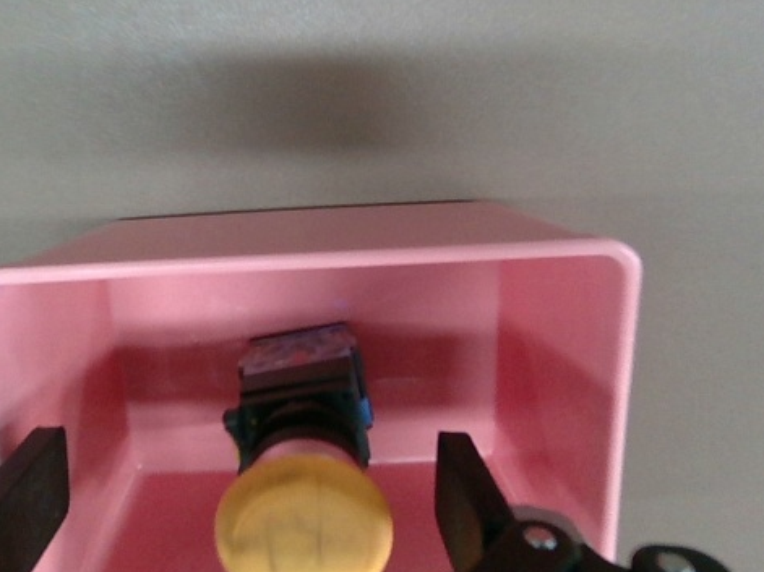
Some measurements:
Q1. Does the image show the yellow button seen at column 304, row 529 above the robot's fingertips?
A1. No.

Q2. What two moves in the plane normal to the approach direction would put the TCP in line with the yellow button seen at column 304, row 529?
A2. I'd say 1.2 cm to the right and 0.2 cm down.

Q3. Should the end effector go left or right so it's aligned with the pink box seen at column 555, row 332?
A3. Right, that's it.

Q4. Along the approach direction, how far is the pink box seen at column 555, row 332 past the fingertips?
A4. Around 0.9 cm to go.

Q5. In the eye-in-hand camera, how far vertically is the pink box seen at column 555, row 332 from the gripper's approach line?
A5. 2.8 cm up in the wrist view.

